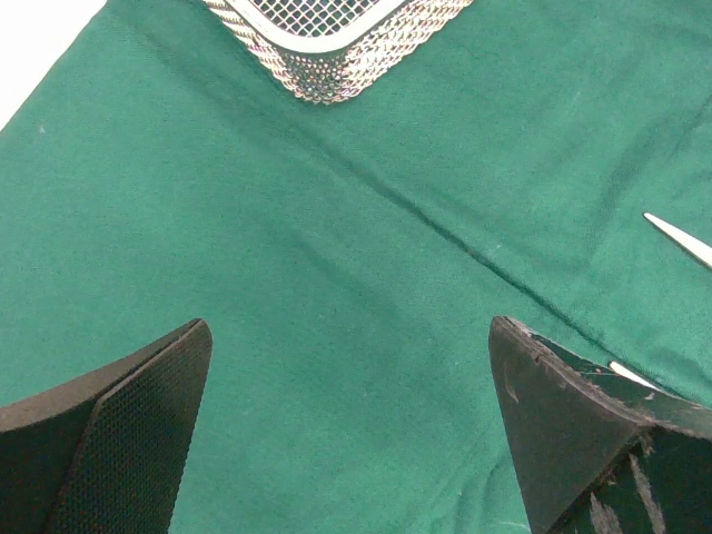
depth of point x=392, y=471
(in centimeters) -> 22.5 cm
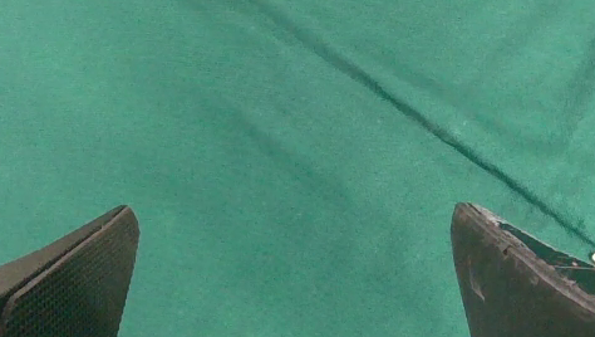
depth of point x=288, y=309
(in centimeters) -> 23.2 cm
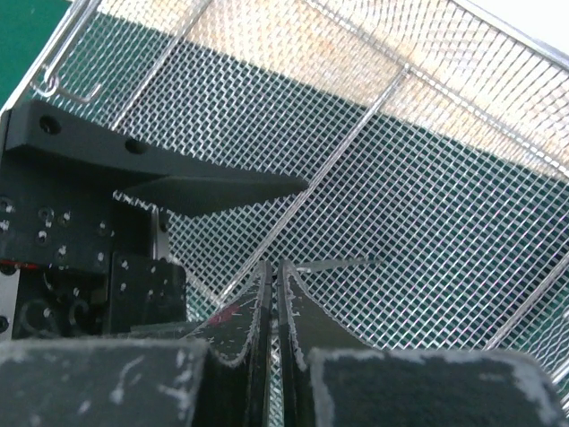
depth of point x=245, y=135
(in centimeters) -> 28.5 cm
